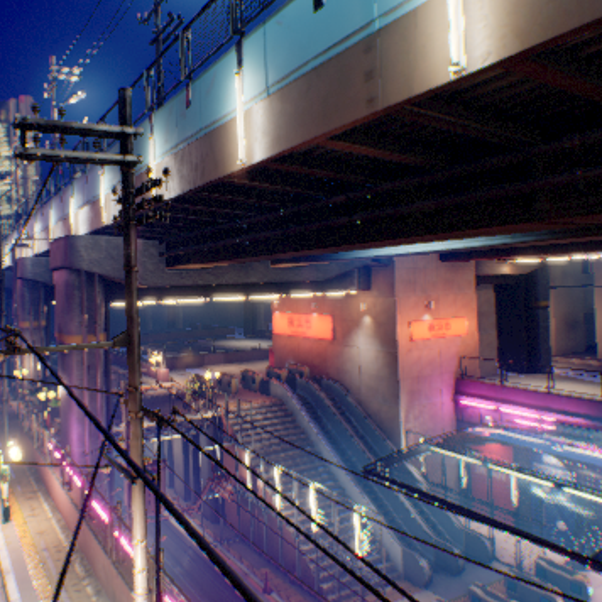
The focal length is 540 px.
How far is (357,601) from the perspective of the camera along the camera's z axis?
23.2m

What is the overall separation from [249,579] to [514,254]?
65.5 ft

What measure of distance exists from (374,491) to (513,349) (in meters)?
17.0

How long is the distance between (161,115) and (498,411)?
24555mm

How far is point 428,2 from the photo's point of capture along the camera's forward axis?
702cm

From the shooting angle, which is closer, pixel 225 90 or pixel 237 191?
pixel 225 90

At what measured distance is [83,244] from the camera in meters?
20.9

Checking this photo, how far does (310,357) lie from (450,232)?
26.3 metres

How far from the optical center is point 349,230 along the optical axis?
44.6ft

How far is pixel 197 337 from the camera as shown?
7096 cm

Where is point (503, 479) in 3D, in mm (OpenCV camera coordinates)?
(10188, 9250, 31122)

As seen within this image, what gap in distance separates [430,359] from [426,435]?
14.9 ft

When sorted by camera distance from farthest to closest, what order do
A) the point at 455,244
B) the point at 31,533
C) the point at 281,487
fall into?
the point at 281,487, the point at 455,244, the point at 31,533

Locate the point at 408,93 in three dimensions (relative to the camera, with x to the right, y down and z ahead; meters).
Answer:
(1.35, -2.75, 7.37)

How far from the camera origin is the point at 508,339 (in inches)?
1614

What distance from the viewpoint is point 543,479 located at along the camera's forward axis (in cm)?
1782

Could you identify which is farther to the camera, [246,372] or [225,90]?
[246,372]

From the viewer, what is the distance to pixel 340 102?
27.6 feet

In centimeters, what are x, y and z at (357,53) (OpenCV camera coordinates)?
(77, -367, 806)

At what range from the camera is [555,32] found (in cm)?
584

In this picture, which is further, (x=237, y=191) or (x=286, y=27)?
(x=237, y=191)

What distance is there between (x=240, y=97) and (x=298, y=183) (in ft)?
10.3

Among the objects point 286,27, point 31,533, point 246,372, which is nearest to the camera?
point 286,27
